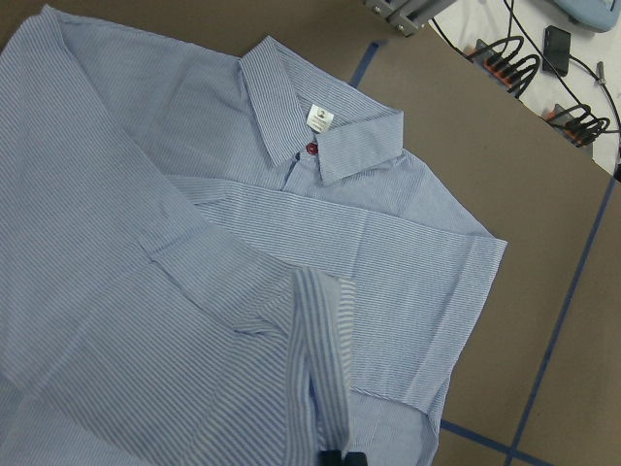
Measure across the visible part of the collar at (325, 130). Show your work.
True span: about 15.9 cm
Edges: (246, 86), (381, 162)
Apparent span = sqrt((381 - 246)^2 + (162 - 86)^2) = 155 px
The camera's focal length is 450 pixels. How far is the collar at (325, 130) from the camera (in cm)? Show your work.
Depth = focal length * true span / apparent span = 450 * 15.9 / 155 = 46.2 cm
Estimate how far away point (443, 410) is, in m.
0.524
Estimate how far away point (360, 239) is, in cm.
48.0
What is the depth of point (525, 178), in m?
0.573
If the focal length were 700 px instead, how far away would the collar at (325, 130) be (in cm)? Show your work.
Depth = focal length * true span / apparent span = 700 * 15.9 / 155 = 71.8 cm
